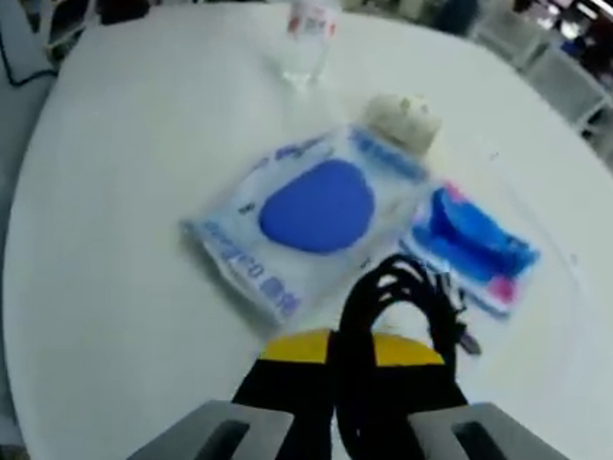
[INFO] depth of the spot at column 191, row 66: 346 millimetres
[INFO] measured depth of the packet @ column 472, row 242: 254 millimetres
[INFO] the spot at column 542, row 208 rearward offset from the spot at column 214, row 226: 128 millimetres
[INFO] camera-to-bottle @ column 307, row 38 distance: 312 millimetres
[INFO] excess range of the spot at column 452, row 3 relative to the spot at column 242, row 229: 2170 millimetres
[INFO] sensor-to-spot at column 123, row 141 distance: 256 millimetres
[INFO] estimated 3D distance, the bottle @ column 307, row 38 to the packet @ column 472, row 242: 288 millimetres
